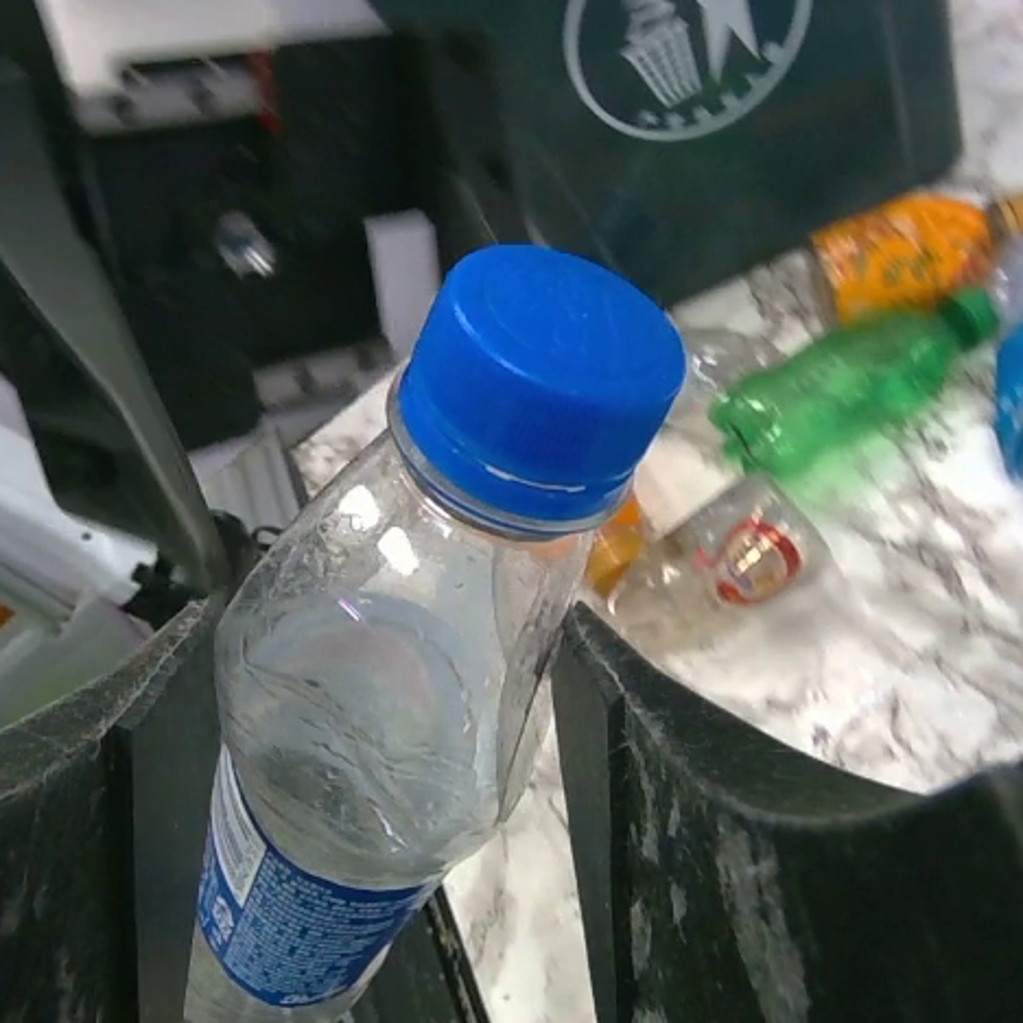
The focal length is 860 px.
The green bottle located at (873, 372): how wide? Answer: 0.059 m.
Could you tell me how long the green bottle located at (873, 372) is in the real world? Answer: 0.157 m.
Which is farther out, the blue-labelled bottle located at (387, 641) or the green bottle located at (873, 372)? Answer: The green bottle.
